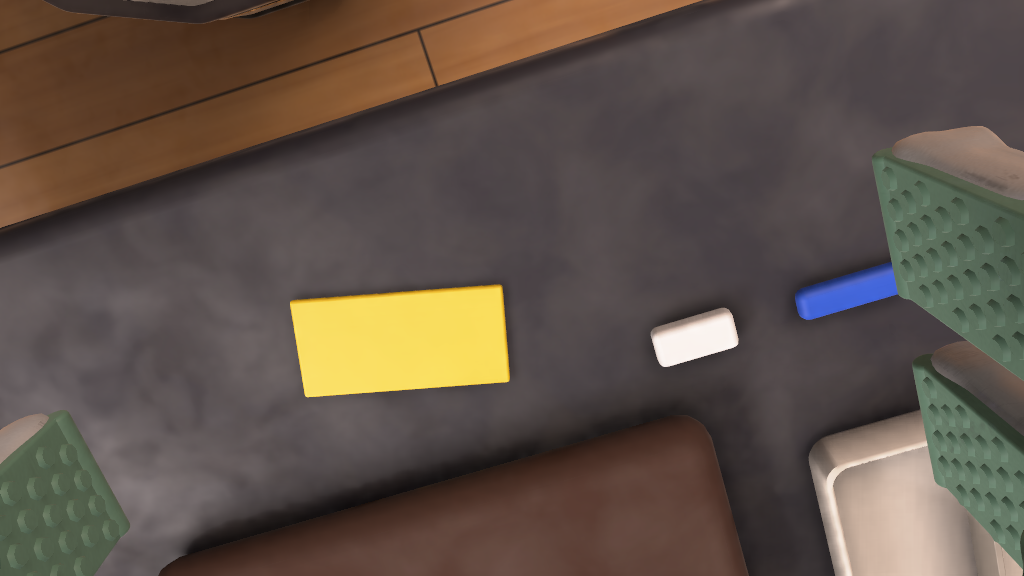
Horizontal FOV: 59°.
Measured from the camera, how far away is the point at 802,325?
1.273ft

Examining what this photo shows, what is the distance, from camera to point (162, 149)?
1.07 m

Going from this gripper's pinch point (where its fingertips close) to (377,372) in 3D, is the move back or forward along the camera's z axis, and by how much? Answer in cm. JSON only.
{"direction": "forward", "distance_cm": 26.0}

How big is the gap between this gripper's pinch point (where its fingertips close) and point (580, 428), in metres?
0.28

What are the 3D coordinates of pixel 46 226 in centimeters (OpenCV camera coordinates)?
(-19.3, -2.5, 37.1)

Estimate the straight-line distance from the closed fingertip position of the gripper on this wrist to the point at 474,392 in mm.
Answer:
269

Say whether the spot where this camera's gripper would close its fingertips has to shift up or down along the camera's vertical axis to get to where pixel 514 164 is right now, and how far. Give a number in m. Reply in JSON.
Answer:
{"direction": "up", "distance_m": 0.072}

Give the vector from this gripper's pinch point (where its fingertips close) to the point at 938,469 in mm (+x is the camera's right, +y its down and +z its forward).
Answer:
(60, 4, -1)

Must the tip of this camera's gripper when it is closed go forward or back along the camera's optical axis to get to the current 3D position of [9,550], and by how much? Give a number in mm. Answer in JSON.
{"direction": "back", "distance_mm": 21}

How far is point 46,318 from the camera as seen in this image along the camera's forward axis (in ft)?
1.25

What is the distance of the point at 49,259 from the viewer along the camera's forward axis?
37.1 centimetres

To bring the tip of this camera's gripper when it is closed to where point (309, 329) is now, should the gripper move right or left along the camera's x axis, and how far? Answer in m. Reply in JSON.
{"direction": "left", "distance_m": 0.086}

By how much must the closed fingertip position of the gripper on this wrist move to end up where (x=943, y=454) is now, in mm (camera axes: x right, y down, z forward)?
(60, 1, -4)

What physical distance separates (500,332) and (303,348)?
85 millimetres

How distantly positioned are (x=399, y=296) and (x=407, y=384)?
0.04 meters

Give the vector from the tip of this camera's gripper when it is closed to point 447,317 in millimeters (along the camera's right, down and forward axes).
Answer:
(-27, -9, 253)

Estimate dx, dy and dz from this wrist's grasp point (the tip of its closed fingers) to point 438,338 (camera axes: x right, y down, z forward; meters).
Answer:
(-0.031, 0.000, 0.256)

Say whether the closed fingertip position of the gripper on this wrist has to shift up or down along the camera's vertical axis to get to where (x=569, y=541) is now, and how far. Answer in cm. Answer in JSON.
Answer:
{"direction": "down", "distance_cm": 8.8}

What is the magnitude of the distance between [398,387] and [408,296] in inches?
1.67

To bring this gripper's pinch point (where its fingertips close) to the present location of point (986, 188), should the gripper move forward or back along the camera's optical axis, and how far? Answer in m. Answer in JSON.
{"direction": "back", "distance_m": 0.036}
